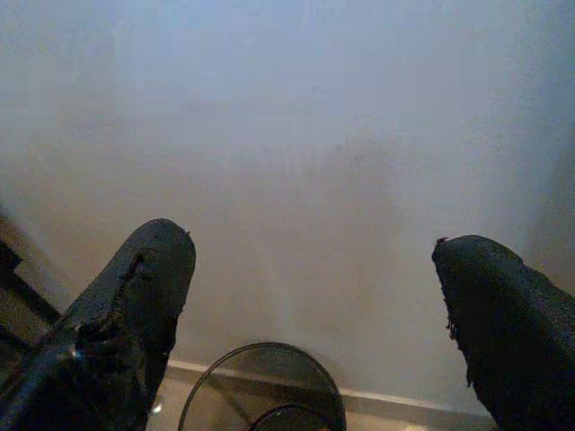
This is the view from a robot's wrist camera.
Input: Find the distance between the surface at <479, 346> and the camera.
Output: ~8.4 cm
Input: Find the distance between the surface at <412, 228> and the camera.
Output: ~37.4 cm
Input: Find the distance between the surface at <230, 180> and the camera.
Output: ~38.5 cm
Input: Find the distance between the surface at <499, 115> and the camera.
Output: ~27.4 cm
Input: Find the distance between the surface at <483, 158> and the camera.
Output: ~30.1 cm
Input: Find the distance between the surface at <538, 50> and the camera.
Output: ~23.9 cm
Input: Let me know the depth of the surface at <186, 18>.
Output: ~26.8 cm
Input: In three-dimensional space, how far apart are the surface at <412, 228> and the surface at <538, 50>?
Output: ~18.6 cm
